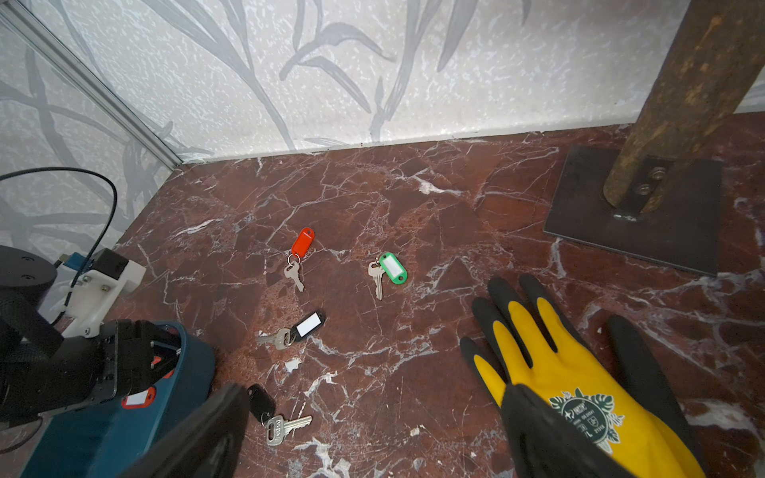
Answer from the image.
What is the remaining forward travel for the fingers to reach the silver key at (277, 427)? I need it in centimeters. about 11.4 centimeters
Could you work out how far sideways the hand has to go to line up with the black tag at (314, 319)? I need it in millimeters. left by 78 millimeters
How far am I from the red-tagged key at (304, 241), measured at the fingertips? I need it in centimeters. about 34.0 centimeters
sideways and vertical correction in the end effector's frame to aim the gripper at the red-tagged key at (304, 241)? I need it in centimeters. left by 11.0 centimeters; down by 9.7 centimeters
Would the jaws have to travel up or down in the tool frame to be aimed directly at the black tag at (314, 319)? down
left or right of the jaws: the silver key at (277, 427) left
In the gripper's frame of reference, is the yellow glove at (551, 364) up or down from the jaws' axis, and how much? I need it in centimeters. down by 10.2 centimeters
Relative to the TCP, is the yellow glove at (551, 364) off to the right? yes
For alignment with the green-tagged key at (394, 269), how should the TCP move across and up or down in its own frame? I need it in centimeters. right by 2.5 centimeters; down by 10.0 centimeters
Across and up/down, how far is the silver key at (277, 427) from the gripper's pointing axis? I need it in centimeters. left by 10.6 centimeters; down by 21.2 centimeters
